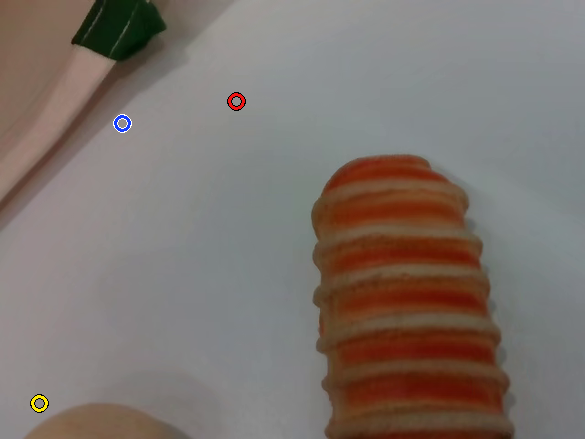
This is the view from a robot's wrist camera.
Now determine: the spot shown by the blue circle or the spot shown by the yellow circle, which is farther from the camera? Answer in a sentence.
Of the spot shown by the blue circle and the spot shown by the yellow circle, the more distant from the viewpoint is the spot shown by the blue circle.
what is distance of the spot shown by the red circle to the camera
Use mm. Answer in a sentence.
From where the picture was taken, the spot shown by the red circle is about 288mm away.
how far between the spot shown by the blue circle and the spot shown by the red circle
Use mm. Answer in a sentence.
The real-world distance between the spot shown by the blue circle and the spot shown by the red circle is approximately 61mm.
